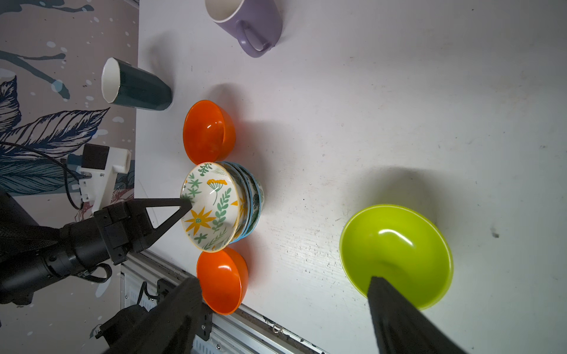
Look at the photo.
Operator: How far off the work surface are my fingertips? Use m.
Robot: 0.219 m
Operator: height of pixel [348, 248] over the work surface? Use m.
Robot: 0.044 m
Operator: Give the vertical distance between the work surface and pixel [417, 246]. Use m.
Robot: 0.020 m
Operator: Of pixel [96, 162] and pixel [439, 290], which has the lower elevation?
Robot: pixel [439, 290]
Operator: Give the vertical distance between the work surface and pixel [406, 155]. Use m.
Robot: 0.000 m
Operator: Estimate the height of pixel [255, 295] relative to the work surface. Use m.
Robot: 0.000 m
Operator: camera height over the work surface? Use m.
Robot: 0.302 m
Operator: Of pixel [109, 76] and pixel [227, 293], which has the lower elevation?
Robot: pixel [227, 293]
